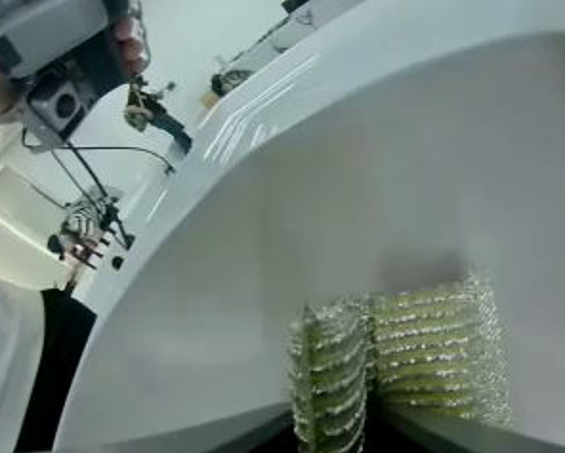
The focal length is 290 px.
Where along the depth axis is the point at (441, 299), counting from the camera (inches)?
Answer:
3.7 in
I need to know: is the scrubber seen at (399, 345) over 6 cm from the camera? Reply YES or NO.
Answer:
YES
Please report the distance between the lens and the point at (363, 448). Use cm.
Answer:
7.7 cm
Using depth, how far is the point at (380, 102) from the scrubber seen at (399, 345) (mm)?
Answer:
90 mm
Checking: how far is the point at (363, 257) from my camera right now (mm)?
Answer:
111 mm
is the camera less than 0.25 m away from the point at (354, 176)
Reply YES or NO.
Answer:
YES
